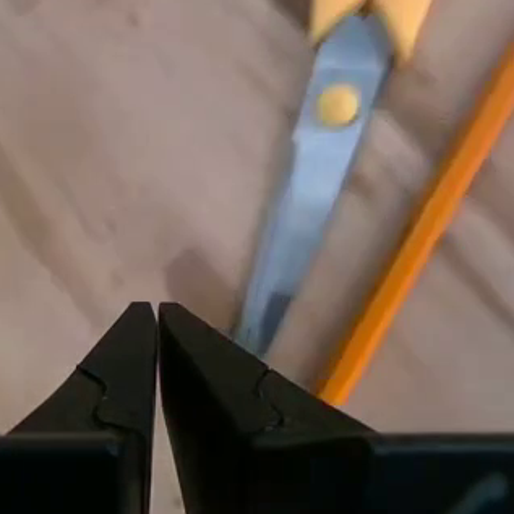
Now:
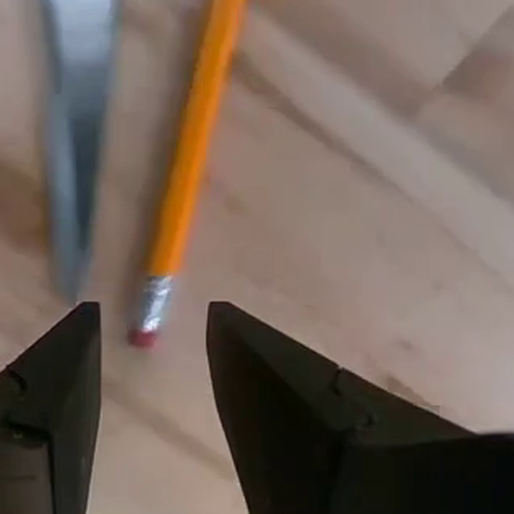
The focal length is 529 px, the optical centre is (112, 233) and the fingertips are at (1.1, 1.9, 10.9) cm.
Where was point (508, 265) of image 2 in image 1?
out of view
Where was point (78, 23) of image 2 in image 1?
[312, 176]
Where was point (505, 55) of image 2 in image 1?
out of view
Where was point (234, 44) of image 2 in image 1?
[446, 227]
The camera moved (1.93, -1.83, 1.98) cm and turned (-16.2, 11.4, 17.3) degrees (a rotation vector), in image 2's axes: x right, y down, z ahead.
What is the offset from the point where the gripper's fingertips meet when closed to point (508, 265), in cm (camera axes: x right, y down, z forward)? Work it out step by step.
Same point in image 1: out of view, so can't triangulate
Depth ≈ 11.2 cm
Right of the camera = (x - centre x) × depth / focal length = (508 - 112) × 11.2 / 529 = 8.4 cm
Down from the camera = (y - centre y) × depth / focal length = (265 - 233) × 11.2 / 529 = 0.7 cm
From the fingertips = (right, down, depth) - fingertips = (8.4, 0.7, 11.2) - (1.1, 1.9, 10.9) = (7.3, -1.2, 0.3) cm
Between the fingers? no
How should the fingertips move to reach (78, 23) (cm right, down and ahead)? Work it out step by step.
Same point in image 1: (312, 176)
Lens distortion: small
Corrected for the turn = (312, 176) rotated by (16.2, -11.4, -17.3) degrees = (162, -21)
Parallax in x = 162 - 78 = 84 px
Pixels from centre = 162 - 112 = 50 px
Depth = (focal length × move right - pixels from centre × move ahead) / parallax = (529 × 1.93 - 50 × 1.98) / 84 = (1020.97 - 99) / 84 = 921.97 / 84 = 11.0 cm
Right of the camera = (x - centre x) × depth / focal length = (78 - 112) × 11.0 / 529 = -0.7 cm
Down from the camera = (y - centre y) × depth / focal length = (23 - 233) × 11.0 / 529 = -4.4 cm
From the fingertips = (right, down, depth) - fingertips = (-0.7, -4.4, 11.0) - (1.1, 1.9, 10.9) = (-1.8, -6.3, 0.1) cm
Between the fingers? no
